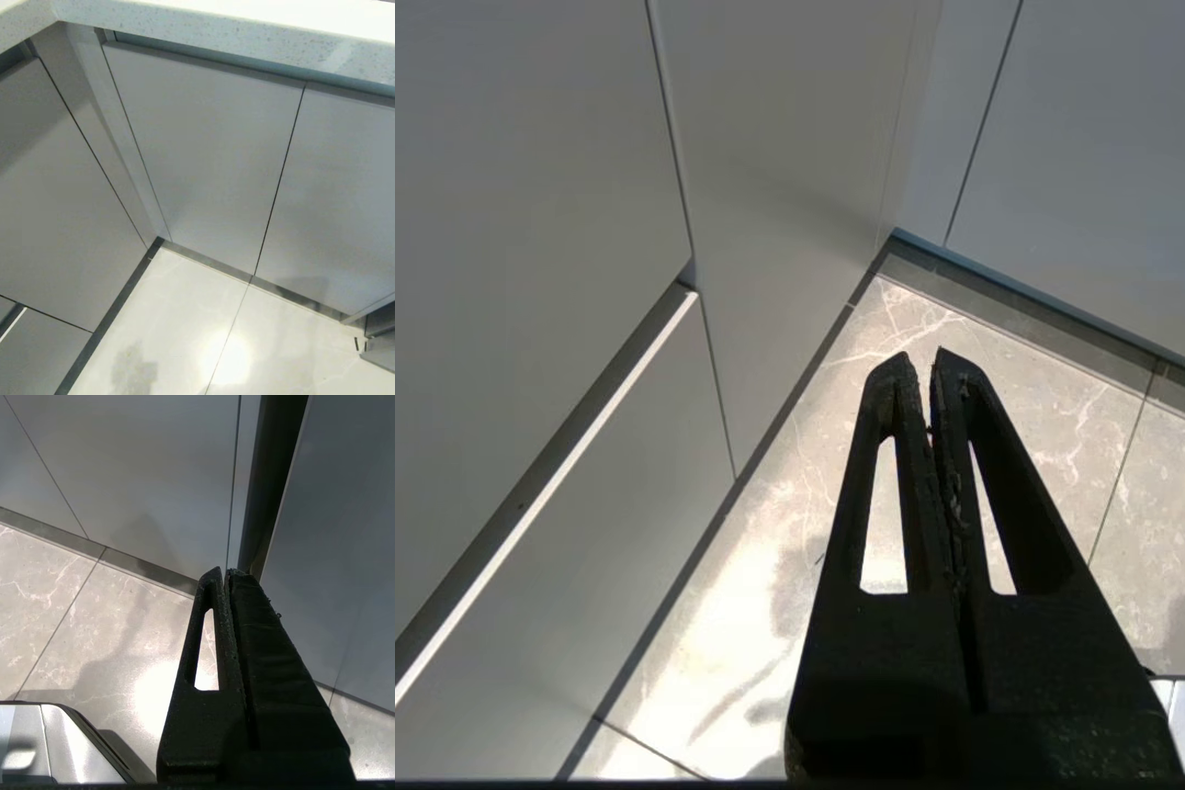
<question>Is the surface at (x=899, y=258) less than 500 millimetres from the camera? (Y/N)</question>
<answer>N</answer>
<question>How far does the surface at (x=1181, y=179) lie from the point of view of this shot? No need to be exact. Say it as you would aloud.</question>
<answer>six hundred five millimetres</answer>
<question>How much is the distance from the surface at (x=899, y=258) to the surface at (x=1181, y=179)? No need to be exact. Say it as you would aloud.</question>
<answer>four hundred millimetres</answer>
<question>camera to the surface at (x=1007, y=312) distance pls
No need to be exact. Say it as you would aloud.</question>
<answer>nine hundred twenty millimetres</answer>
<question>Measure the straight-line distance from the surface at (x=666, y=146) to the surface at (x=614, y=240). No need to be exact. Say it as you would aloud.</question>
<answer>forty-four millimetres</answer>
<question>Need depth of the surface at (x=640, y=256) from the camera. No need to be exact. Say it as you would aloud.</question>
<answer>three hundred twenty-one millimetres</answer>
